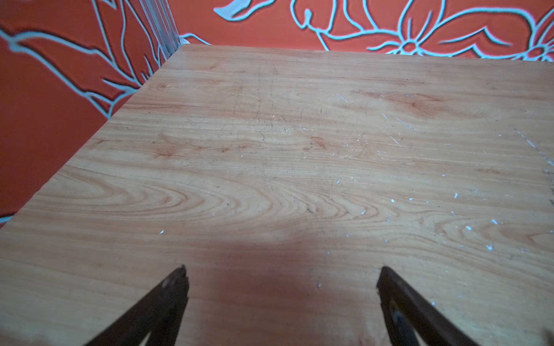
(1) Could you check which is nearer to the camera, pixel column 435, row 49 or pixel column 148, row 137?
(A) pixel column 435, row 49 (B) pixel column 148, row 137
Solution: B
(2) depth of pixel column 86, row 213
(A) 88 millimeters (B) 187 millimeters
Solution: B
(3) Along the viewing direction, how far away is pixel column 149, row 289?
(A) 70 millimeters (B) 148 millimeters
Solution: B
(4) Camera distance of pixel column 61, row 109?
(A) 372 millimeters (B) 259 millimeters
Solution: B
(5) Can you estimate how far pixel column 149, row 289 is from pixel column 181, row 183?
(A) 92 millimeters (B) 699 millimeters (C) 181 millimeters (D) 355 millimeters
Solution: A
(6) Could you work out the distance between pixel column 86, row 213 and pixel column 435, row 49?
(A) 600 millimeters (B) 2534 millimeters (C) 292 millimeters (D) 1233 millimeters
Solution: A
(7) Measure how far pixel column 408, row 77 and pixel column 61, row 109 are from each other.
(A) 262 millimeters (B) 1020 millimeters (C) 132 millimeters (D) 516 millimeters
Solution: D
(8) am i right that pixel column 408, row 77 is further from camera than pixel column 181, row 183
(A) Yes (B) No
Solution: A
